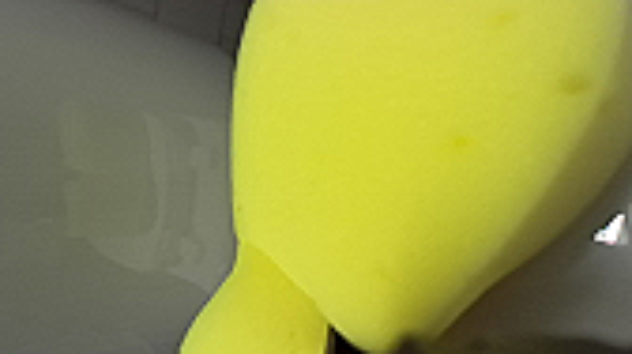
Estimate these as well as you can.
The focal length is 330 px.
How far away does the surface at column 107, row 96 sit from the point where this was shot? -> about 10.2 inches
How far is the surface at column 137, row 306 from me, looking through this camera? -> about 11.6 inches
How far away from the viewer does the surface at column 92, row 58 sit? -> about 9.8 inches
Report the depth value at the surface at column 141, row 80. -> about 10.6 inches
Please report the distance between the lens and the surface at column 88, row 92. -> about 9.9 inches
